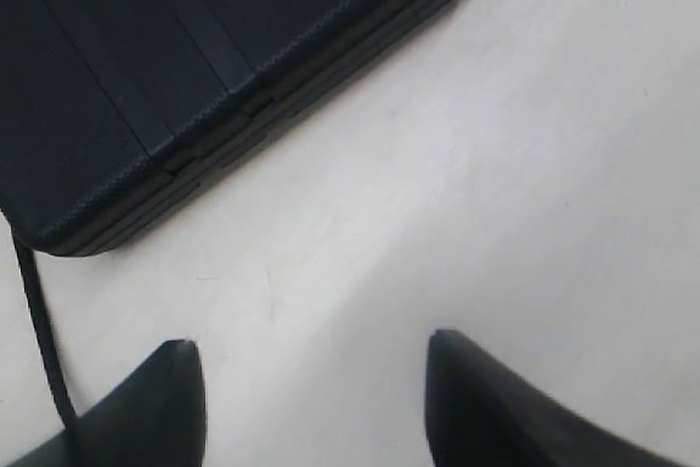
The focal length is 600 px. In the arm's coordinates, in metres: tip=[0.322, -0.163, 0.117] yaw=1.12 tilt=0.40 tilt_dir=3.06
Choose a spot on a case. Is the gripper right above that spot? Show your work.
Case: pixel (103, 91)
Spot straight below the gripper: (361, 324)
Error right in the picture ≈ -0.092 m
Error up in the picture ≈ 0.089 m
Picture right, in the arm's axes = (cos(yaw), sin(yaw)) = (cos(1.12), sin(1.12)) = (0.436, 0.900)
Picture up, in the arm's axes = (-sin(yaw), cos(yaw)) = (-0.900, 0.436)
Move = error right × picture right + error up × picture up = -0.092 × (0.436, 0.900) + 0.089 × (-0.900, 0.436) = (-0.120, -0.044) m
Goal = tip + move = (0.322, -0.163) + (-0.120, -0.044) = (0.202, -0.207) m
Distance to move = √((-0.120)² + (-0.044)²) = 0.128 m
Lined up (within 0.02 m)? 0.128 ≥ 0.02, so no
